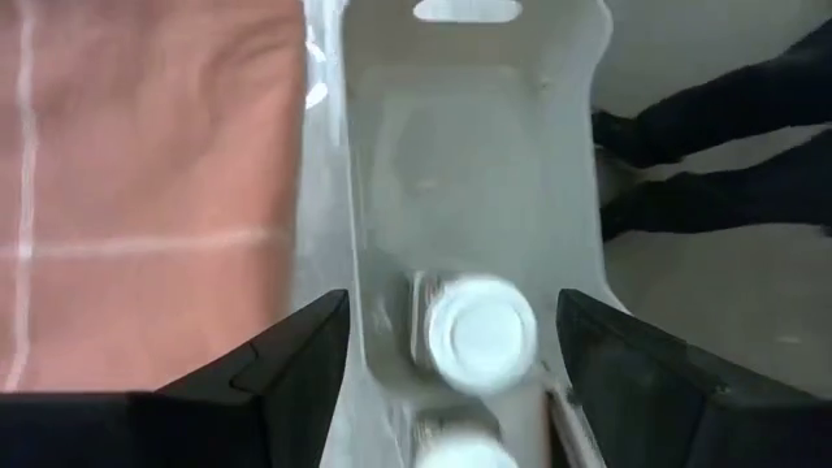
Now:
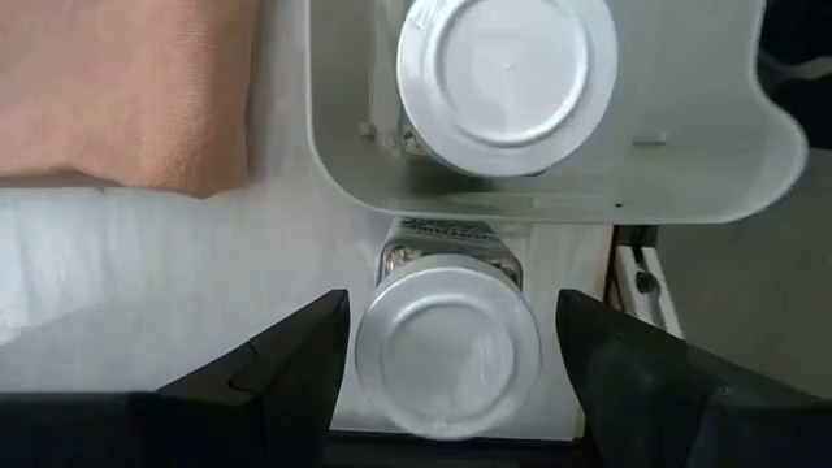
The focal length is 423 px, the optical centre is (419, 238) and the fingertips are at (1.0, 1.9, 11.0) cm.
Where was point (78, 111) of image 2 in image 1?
[154, 342]
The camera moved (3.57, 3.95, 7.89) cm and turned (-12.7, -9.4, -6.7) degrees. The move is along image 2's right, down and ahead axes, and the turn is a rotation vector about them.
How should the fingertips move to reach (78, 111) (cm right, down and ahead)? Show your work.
Same point in image 1: (154, 342)
Lens distortion: small
Without the rotation = (154, 342) rotated by (12.7, 9.4, 6.7) degrees = (243, 217)
Parallax in x = 243 - 78 = 165 px
Pixels from centre = 243 - 419 = -176 px
Depth = (focal length * move right - pixels from centre * move ahead) / parallax = (423 * 3.57 - (-176) * 7.89) / 165 = (1510.11 - (-1388.64)) / 165 = 2898.75 / 165 = 17.6 cm
Right of the camera ≈ -14.4 cm
Down from the camera ≈ -5.4 cm
From the fingertips = (right, down, depth) - fingertips = (-14.4, -5.4, 17.6) - (1.0, 1.9, 11.0) = (-15.4, -7.3, 6.6) cm
Between the fingers? no
